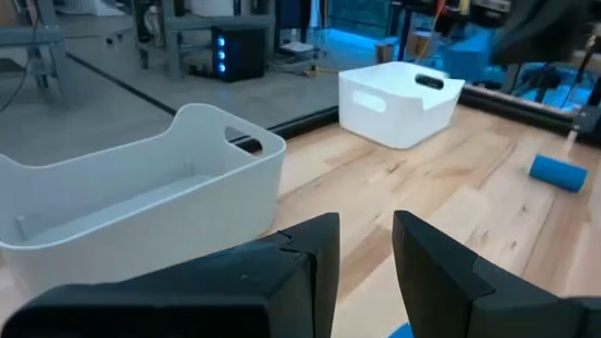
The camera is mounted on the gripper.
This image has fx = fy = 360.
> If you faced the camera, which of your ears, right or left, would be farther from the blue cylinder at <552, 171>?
right
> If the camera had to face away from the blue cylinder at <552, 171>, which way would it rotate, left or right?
left
